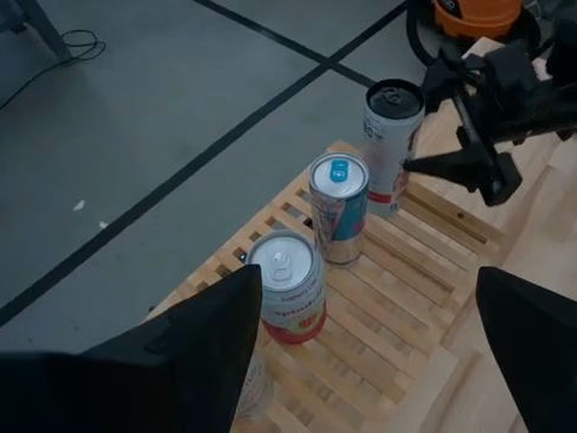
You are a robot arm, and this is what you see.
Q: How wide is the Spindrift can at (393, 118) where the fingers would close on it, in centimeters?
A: 4.9
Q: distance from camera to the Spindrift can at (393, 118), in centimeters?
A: 34.0
